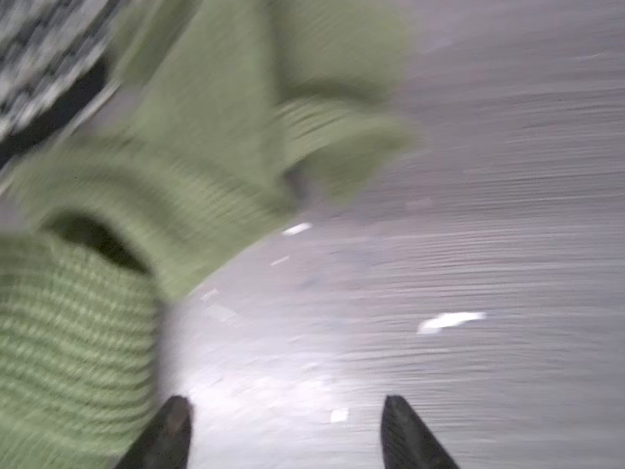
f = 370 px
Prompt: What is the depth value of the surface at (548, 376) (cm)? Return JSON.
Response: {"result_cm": 23.8}

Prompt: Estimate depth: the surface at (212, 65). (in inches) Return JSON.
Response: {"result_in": 7.5}

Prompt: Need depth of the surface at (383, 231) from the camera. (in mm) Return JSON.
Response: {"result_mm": 239}

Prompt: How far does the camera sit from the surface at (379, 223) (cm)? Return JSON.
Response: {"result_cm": 23.9}

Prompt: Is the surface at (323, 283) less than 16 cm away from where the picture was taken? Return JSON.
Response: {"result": false}

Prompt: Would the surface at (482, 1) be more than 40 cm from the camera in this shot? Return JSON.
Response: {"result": false}

